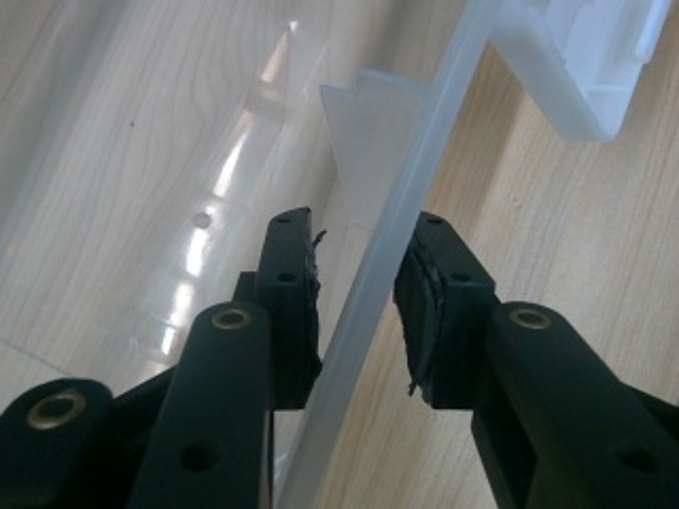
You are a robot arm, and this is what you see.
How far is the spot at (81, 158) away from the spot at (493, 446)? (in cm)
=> 18.2 cm.
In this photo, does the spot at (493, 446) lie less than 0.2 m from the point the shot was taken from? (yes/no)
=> Yes.
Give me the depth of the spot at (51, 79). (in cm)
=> 18.8 cm.
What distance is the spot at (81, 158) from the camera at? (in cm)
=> 18.1 cm.
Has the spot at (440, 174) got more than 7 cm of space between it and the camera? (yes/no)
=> Yes.
